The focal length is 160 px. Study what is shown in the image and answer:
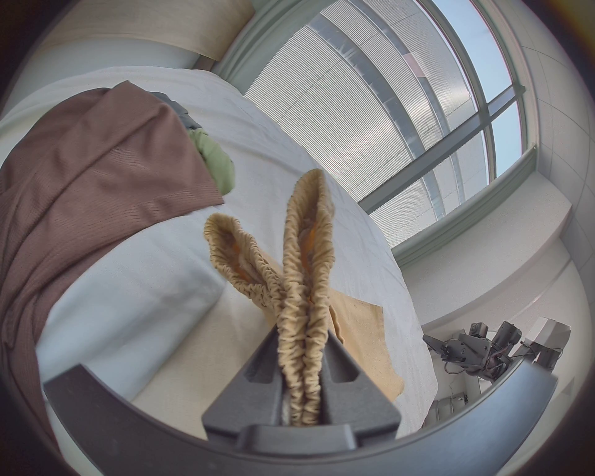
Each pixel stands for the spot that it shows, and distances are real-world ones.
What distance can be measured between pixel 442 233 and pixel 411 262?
529 mm

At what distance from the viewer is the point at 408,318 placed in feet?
2.155

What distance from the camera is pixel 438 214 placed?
1416 mm

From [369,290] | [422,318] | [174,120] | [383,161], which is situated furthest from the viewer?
[422,318]

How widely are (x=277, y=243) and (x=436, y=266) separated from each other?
86.23 inches

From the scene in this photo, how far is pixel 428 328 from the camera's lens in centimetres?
157.2

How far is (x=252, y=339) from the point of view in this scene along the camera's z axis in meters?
0.161

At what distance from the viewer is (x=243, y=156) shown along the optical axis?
348 millimetres

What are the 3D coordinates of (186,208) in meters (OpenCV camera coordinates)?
(-0.114, -0.031, 0.144)

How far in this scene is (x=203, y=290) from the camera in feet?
0.453

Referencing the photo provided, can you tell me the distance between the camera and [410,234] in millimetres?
1629

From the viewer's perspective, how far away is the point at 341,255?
44.0cm

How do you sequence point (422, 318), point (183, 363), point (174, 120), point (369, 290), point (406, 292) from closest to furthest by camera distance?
point (183, 363) < point (174, 120) < point (369, 290) < point (406, 292) < point (422, 318)

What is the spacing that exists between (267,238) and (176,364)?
214 mm

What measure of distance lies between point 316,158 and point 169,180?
3.953 feet

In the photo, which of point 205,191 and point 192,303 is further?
point 205,191

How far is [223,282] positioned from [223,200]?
107 mm

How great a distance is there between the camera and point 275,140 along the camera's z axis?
0.615 meters

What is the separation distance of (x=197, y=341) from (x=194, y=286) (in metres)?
0.054

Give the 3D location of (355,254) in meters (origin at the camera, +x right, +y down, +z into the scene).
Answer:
(0.201, 0.055, 0.534)

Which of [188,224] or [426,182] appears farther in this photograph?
[426,182]

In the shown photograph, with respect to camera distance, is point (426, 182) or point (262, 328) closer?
point (262, 328)

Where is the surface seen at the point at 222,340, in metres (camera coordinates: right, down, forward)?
(-0.076, 0.104, 0.138)
